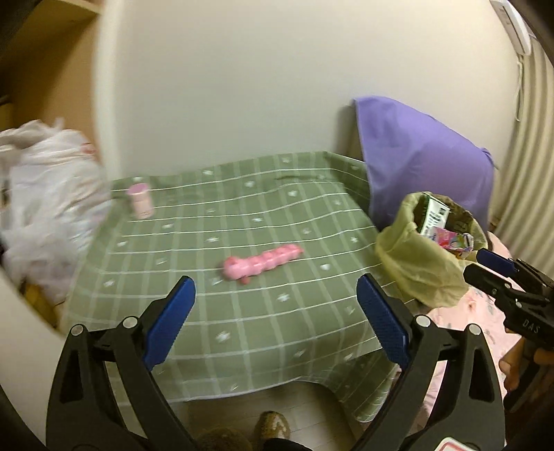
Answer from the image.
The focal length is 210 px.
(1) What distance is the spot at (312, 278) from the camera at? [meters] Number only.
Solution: 0.349
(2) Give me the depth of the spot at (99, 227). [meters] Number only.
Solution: 0.305
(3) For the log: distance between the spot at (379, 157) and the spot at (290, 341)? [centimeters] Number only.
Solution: 45.6
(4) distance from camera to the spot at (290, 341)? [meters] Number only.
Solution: 0.254
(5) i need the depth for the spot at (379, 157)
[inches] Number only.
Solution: 18.5
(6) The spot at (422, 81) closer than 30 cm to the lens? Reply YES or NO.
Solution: NO
